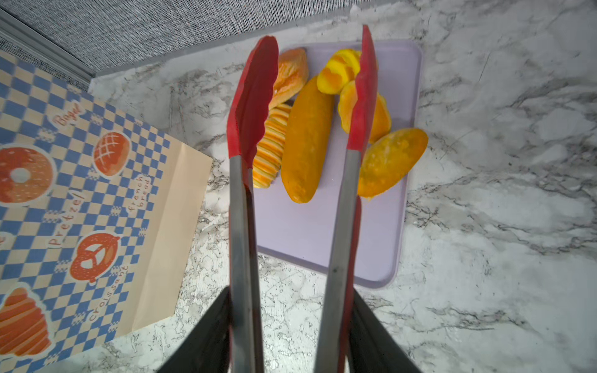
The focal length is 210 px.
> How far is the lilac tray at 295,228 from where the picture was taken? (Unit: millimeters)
The lilac tray at 295,228 sits about 346 mm away.
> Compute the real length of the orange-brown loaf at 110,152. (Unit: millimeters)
I'd guess 50 mm.
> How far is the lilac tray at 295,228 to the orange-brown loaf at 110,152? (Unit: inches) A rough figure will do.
10 in or so.
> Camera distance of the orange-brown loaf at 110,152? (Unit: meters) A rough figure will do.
The orange-brown loaf at 110,152 sits about 0.25 m away.
